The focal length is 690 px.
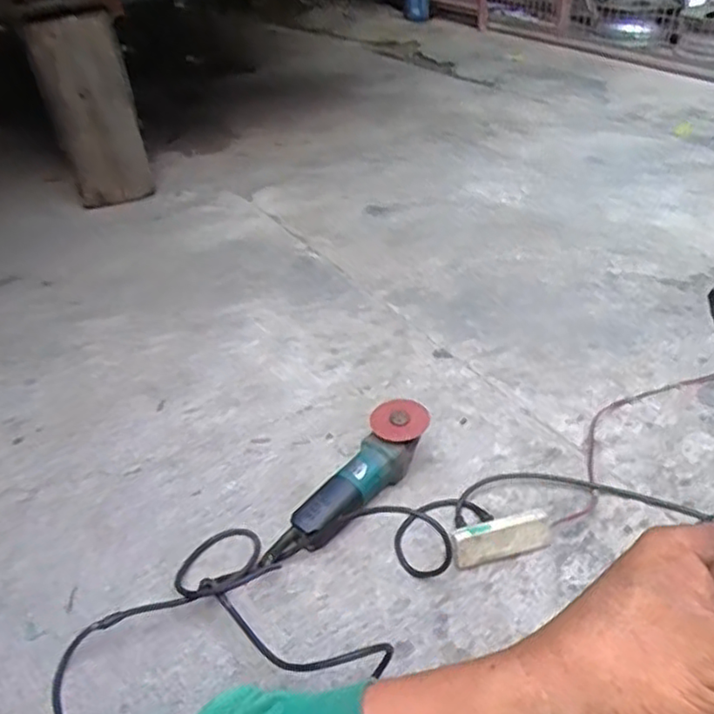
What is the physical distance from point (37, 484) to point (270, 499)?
0.382 m

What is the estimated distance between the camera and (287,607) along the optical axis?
0.895 metres

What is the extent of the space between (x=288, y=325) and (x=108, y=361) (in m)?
0.373

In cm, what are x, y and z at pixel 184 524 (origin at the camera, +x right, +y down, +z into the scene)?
(-25.5, 24.7, 101.3)

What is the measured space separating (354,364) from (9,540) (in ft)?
2.144

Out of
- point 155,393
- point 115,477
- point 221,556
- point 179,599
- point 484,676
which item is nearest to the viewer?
point 484,676

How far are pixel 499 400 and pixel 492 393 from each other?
23 millimetres

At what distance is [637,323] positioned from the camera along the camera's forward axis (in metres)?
1.408

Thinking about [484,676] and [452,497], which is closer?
[484,676]

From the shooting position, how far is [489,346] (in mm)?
1393

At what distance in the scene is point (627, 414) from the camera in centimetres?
116.9

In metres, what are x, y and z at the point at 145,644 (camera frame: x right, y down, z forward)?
(-0.267, 0.364, 0.871)

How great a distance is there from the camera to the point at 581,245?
168.7cm

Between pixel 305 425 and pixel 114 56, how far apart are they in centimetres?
149.7

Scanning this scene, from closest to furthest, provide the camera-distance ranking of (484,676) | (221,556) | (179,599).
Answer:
1. (484,676)
2. (179,599)
3. (221,556)

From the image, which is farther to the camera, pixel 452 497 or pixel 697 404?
pixel 697 404

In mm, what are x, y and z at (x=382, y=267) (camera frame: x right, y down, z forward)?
(64, -223, 1717)

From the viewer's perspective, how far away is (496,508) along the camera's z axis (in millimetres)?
1007

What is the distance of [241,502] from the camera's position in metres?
1.048

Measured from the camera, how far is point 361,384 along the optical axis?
50.07 inches

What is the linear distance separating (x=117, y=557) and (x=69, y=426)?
13.37 inches

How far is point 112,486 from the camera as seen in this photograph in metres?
1.097

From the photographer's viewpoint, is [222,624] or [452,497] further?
[452,497]
